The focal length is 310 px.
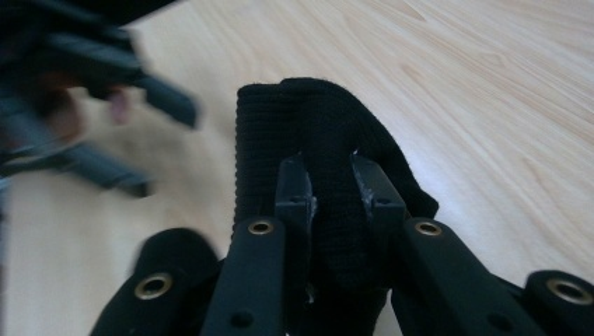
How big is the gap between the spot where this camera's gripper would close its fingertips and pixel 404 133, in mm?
134

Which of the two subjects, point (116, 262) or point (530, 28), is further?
point (530, 28)

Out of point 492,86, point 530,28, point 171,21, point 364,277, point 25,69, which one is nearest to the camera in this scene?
point 364,277

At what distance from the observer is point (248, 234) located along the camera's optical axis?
6.9cm

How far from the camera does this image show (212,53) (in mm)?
316

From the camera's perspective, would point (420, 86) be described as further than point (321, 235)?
Yes

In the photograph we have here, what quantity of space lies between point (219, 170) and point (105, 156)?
3.66 inches

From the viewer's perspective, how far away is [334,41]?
291 millimetres

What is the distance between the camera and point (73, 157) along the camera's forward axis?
0.473 feet

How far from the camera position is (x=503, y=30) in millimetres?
260

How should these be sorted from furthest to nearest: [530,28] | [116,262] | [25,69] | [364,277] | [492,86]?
[530,28] > [492,86] > [116,262] > [25,69] > [364,277]

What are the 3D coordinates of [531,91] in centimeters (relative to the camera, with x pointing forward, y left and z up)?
(22.2, -17.3, 5.6)

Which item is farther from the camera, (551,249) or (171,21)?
(171,21)

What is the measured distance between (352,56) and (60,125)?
22.8cm

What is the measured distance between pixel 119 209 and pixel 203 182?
0.068m

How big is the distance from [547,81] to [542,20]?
0.242 ft

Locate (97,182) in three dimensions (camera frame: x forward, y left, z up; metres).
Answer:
(0.150, 0.098, -0.007)

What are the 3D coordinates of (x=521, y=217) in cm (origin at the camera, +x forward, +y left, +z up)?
(17.8, -13.3, -3.0)

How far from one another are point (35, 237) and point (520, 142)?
36.0 centimetres

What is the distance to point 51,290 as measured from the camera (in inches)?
8.17

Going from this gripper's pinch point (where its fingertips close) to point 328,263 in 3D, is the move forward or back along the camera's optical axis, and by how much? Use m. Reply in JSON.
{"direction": "back", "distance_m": 0.034}

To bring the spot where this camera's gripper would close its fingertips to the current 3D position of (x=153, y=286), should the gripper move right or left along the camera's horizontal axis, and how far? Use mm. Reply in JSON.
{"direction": "left", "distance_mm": 37}

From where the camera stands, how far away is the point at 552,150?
0.197m

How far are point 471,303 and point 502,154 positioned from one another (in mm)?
187

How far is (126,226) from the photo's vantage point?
0.735 ft

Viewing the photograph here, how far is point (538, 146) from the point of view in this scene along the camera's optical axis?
7.86 inches

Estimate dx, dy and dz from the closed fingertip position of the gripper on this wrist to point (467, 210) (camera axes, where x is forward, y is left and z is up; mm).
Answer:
(74, -96, -20)
